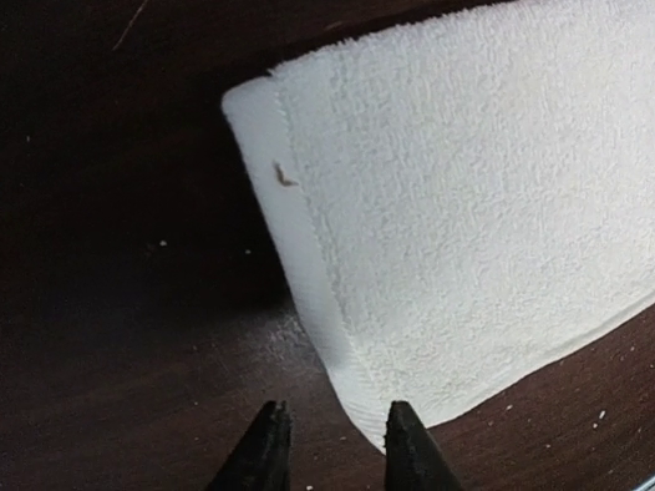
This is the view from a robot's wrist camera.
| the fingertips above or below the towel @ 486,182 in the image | Below |
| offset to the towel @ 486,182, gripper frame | Right 44 millimetres, up 44 millimetres, forward 47 millimetres |
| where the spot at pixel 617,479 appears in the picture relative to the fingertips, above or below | Below |
